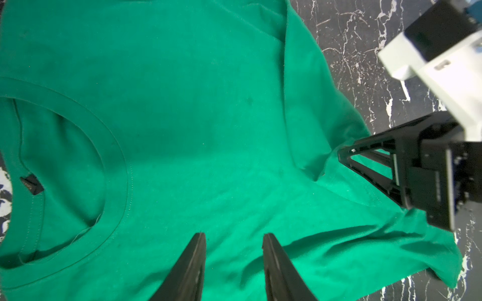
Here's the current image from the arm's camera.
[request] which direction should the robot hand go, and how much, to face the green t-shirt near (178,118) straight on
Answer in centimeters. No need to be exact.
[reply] left: 7 cm and up: 3 cm
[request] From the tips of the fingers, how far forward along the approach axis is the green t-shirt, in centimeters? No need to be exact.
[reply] 12 cm
